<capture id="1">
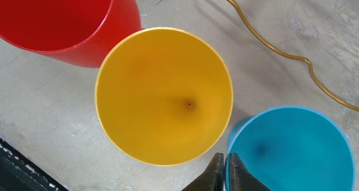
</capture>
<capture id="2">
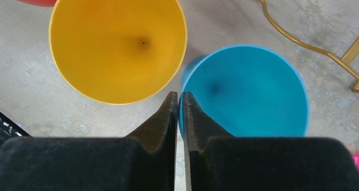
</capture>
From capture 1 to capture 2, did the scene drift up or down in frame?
Up.
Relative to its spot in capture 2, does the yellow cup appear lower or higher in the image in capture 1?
Lower.
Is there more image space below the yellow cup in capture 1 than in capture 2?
No.
